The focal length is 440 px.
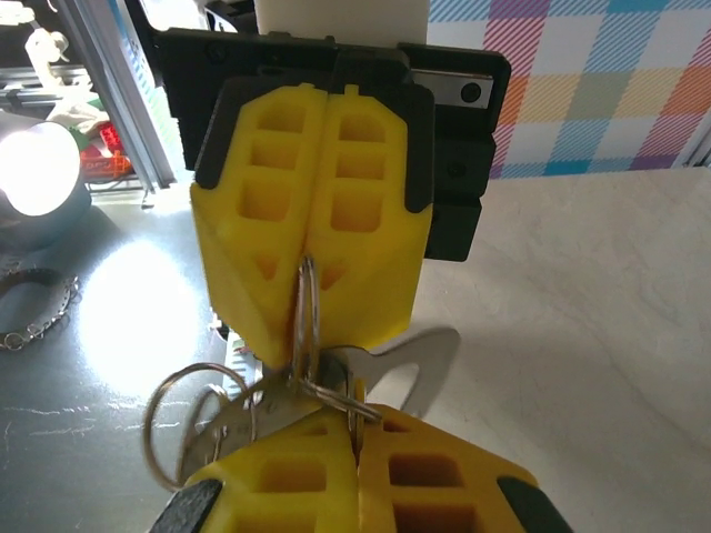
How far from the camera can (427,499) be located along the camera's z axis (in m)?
0.06

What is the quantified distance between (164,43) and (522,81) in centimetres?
71.2

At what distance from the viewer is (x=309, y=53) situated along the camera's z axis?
11.9 centimetres

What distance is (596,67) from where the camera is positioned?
2.275ft

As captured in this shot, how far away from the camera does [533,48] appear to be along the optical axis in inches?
26.07

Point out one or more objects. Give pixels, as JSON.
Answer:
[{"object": "flat silver key-like blade", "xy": [439, 353]}, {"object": "thin silvery keyring", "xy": [306, 299]}]

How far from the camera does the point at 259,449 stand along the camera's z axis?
0.239ft

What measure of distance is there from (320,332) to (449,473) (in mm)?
32

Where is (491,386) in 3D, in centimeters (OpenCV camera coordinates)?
(17.2, 14.5, 53.0)

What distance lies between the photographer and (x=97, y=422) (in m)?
0.51

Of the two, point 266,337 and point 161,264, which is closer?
point 266,337

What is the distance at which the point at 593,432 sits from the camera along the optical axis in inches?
19.33

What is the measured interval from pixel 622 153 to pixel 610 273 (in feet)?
1.10

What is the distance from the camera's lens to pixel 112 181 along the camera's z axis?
80.6cm

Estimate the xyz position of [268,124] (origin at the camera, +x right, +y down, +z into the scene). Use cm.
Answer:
(-1.9, -3.3, 10.2)

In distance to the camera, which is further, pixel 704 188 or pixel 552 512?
pixel 704 188

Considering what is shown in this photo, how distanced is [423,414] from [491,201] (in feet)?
1.35

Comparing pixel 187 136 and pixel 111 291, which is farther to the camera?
pixel 111 291
